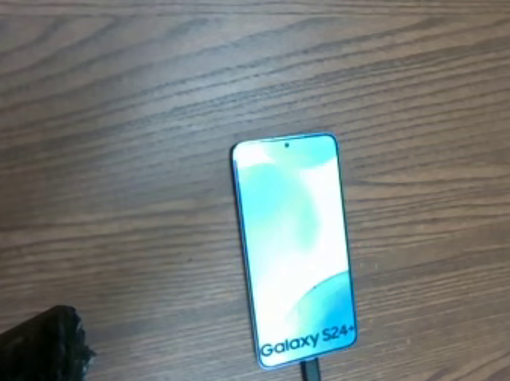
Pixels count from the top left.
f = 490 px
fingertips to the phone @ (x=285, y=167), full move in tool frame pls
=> left 0.027 metres, down 0.080 metres, forward 0.230 metres
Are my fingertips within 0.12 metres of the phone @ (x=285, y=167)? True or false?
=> false
